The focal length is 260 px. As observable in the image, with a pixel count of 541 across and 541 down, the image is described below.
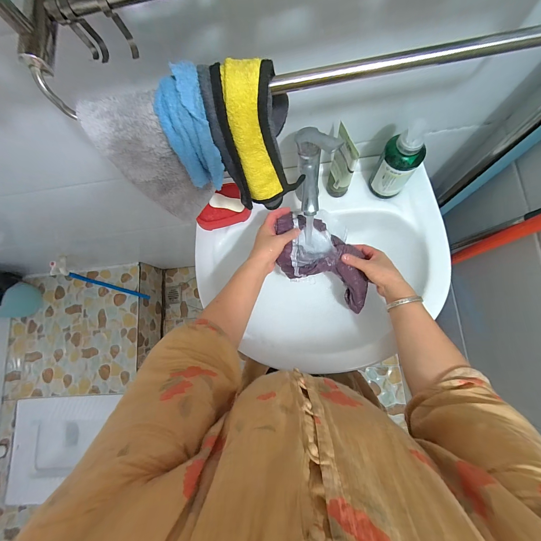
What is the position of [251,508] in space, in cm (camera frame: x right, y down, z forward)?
(-1.3, 15.9, 17.1)

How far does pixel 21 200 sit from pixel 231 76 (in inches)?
55.80

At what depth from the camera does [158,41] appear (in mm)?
329

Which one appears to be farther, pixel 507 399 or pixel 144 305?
pixel 144 305

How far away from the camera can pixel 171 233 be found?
1554 mm

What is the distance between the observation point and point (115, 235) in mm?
1378

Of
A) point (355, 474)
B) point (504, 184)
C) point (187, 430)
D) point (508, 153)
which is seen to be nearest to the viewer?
point (355, 474)

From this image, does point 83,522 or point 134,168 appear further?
point 134,168

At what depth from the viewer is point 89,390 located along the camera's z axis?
1.251m

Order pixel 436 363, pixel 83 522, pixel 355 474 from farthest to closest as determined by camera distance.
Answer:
1. pixel 436 363
2. pixel 355 474
3. pixel 83 522

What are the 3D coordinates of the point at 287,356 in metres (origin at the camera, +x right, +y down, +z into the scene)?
(0.035, 0.180, 0.539)

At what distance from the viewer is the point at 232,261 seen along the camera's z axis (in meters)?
0.617

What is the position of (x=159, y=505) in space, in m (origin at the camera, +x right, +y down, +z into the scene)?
(-0.070, 0.149, 0.163)

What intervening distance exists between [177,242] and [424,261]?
54.26 inches

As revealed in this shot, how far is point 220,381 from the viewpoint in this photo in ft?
1.013

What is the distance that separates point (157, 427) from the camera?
21.7cm

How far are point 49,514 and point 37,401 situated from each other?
5.563 feet

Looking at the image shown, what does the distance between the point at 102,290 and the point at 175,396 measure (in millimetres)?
1333

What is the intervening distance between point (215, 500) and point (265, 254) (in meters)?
0.348

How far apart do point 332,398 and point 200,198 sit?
1.116ft

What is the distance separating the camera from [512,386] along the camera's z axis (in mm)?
561

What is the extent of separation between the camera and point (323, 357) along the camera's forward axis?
53.4 cm

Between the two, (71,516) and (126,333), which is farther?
(126,333)
